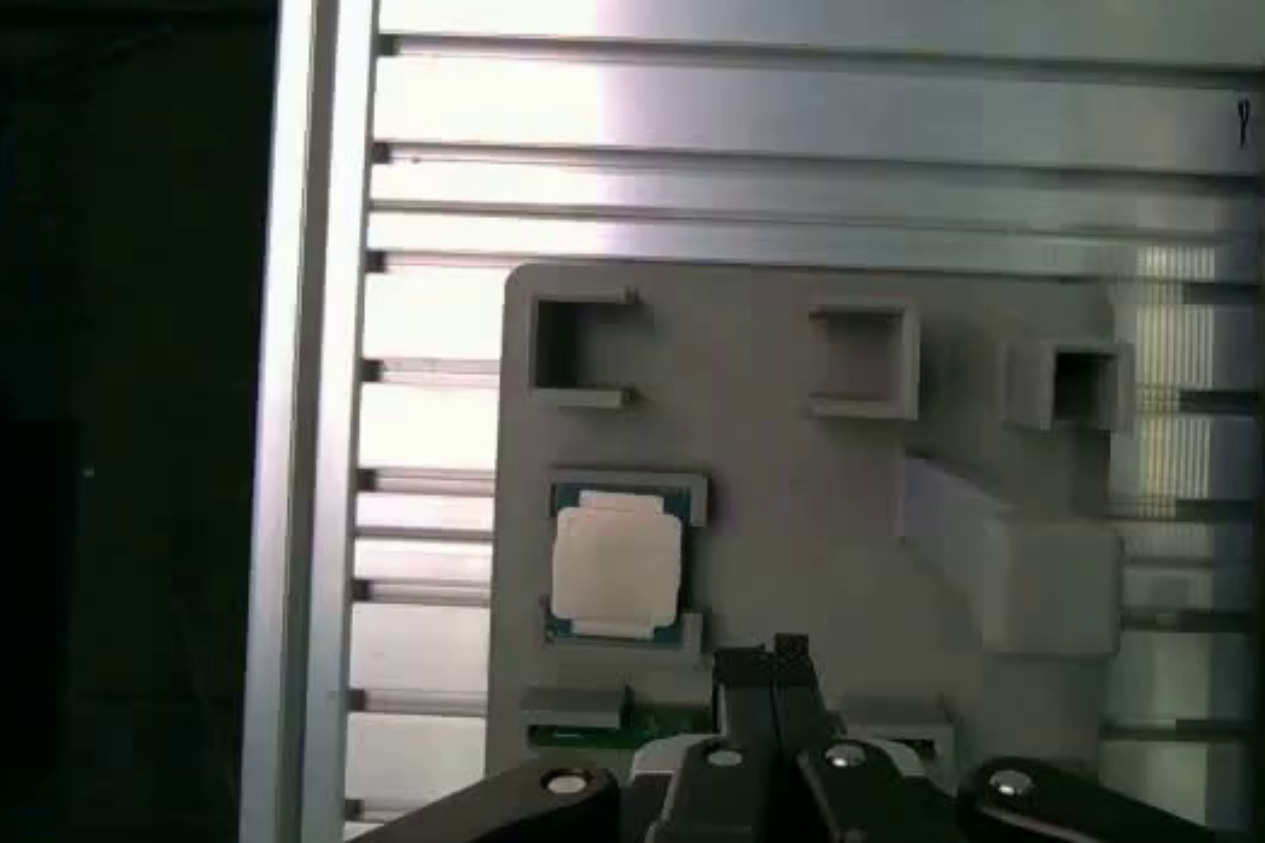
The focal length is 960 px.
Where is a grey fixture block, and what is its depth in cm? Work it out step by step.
Position in the image: (1102, 399)
Edge pixels: (1003, 385), (1133, 385)
Size in the image = 1133 − 1003 = 130 px
True size ≈ 4.3 cm
Distance from the camera = focal length × true size ÷ size in the image = 960 × 4.3 ÷ 130 = 31.8 cm
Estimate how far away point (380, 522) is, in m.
0.35
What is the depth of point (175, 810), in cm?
116.3
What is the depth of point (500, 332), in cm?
34.9
